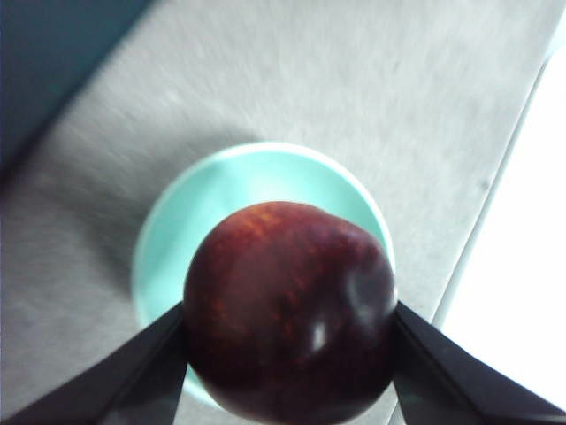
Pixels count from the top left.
(1) Between the teal bowl seen at x=169, y=239 and the plum seen at x=290, y=308, which is at greater depth?
Solution: the teal bowl
(2) How far is the plum seen at x=290, y=308 located from point x=177, y=40?
Solution: 0.207 metres
(3) Between the teal bowl seen at x=169, y=239 and point x=49, y=331, what's the distance?
Solution: 0.077 metres
(4) Compare the depth of point x=49, y=331 and point x=439, y=181. Which is farther?
Solution: point x=439, y=181
(5) Depth-wise, which is further back, point x=177, y=40 or point x=427, y=411?
Solution: point x=177, y=40
(6) Point x=72, y=334 is it farther from camera than point x=262, y=105? Reply YES or NO.
Solution: NO
(7) distance camera point x=518, y=46
Solution: 0.323 metres
(8) How far apart are point x=72, y=334 and point x=518, y=46 in real space, point to point?
Solution: 0.372 metres
